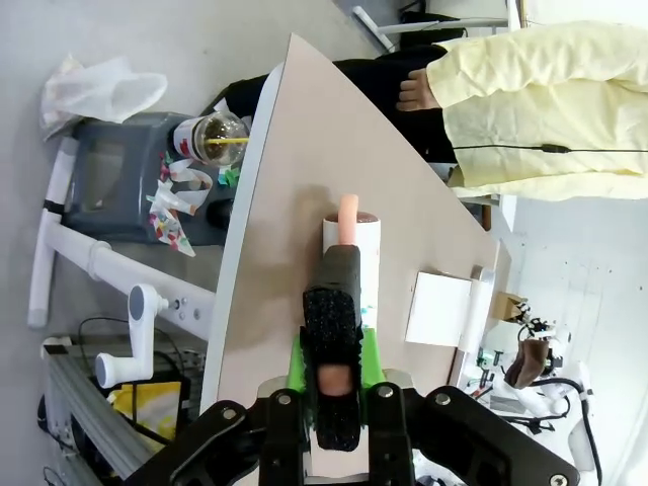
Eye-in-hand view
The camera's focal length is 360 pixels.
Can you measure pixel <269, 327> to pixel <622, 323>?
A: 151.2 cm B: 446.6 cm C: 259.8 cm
B
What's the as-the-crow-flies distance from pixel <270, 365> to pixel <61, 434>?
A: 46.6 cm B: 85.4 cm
B
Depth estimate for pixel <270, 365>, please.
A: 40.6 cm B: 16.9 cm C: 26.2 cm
C
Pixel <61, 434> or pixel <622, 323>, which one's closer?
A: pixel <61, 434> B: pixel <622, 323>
A
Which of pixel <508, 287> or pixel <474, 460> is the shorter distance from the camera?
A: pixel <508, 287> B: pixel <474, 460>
B
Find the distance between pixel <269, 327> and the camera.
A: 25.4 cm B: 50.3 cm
A
